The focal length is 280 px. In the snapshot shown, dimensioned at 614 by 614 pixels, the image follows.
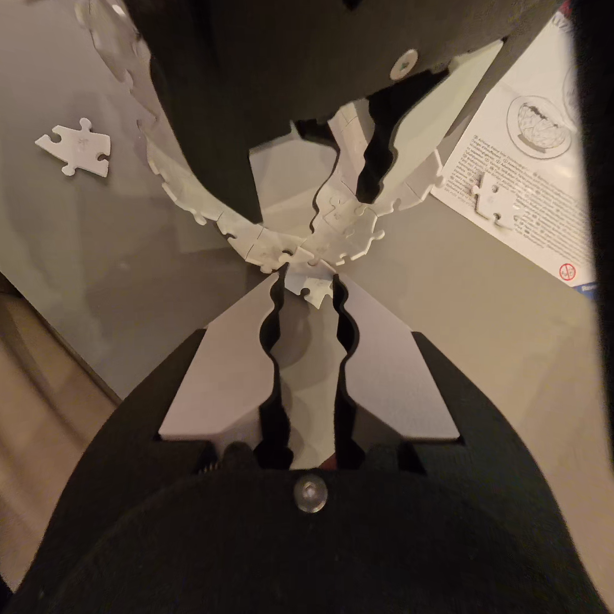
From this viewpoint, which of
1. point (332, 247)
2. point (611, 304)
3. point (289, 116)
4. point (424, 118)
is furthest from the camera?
point (332, 247)

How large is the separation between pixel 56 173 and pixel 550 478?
355 mm

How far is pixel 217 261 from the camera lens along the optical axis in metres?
0.166

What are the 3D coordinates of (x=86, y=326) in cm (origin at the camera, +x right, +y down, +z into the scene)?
(-12.2, 1.0, 15.5)

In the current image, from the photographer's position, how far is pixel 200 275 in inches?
6.46

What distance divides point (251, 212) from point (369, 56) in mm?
55

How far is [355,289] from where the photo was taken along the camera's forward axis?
118 mm

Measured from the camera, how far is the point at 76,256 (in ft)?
0.515

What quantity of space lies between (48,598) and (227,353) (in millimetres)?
54

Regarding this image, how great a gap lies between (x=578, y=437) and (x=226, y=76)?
0.877ft

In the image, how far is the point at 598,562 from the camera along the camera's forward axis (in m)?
0.179

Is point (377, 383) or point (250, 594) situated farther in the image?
point (377, 383)

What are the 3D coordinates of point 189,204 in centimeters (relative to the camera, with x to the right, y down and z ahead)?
(-5.2, -4.6, 12.2)

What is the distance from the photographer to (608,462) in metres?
0.184

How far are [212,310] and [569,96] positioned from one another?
29.5 centimetres

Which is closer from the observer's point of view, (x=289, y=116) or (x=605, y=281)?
(x=605, y=281)

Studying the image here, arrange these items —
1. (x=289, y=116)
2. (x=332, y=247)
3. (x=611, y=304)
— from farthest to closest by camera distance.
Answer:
(x=332, y=247)
(x=289, y=116)
(x=611, y=304)

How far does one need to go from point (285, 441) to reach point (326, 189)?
149mm

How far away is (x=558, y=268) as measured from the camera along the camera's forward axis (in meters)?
0.189

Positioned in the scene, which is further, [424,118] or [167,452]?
[424,118]

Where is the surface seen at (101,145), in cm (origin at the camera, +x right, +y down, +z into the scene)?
(-11.9, -9.4, 16.0)

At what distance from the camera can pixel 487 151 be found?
0.620 feet

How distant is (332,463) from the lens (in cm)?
16.5
